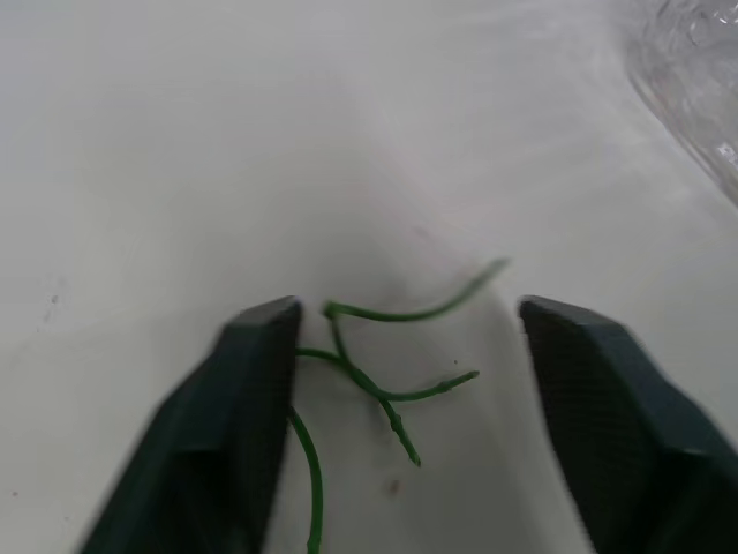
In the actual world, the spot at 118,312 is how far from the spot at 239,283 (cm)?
Roughly 2.8 centimetres.
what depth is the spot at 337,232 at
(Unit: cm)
11.9 centimetres.
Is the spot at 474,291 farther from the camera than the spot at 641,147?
No.
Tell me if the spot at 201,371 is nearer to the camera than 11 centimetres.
Yes.
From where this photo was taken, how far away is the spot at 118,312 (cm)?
10.3 centimetres or so.
